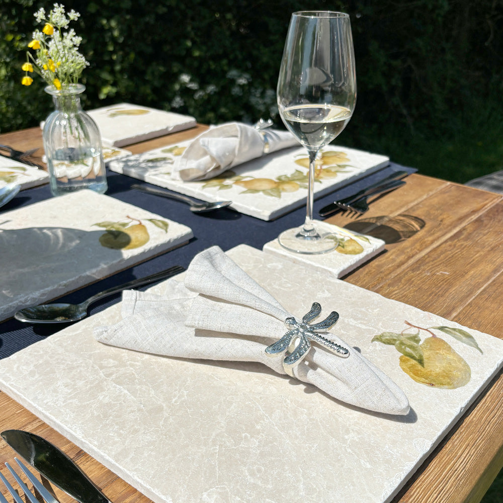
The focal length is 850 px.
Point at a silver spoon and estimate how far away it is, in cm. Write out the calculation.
Location: (82, 308)
Edges: (15, 318), (183, 268)
Size in the image = sqrt((183 - 15)**2 + (318 - 268)**2) = 175 px
Physical size ~ 15.1 cm
Distance from the camera = focal length * physical size / size in the image = 850 * 15.1 / 175 = 73.3 cm
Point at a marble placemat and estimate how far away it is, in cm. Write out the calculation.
Location: (257, 177)
Edges: (112, 169), (388, 163)
Size in the image = sqrt((388 - 112)**2 + (169 - 163)**2) = 276 px
Physical size ~ 33.1 cm
Distance from the camera = focal length * physical size / size in the image = 850 * 33.1 / 276 = 101.9 cm
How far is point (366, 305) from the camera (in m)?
0.73
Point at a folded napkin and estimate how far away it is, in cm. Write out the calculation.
Location: (245, 332)
Edges: (124, 291), (406, 400)
Size in the image = sqrt((406 - 124)**2 + (400 - 291)**2) = 302 px
Physical size ~ 23.7 cm
Distance from the camera = focal length * physical size / size in the image = 850 * 23.7 / 302 = 66.7 cm
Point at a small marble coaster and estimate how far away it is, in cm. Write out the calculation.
Location: (338, 257)
Edges: (263, 250), (383, 248)
Size in the image = sqrt((383 - 263)**2 + (250 - 248)**2) = 120 px
Physical size ~ 11.7 cm
Distance from the camera = focal length * physical size / size in the image = 850 * 11.7 / 120 = 82.9 cm
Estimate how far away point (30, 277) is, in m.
0.78
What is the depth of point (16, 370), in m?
0.66
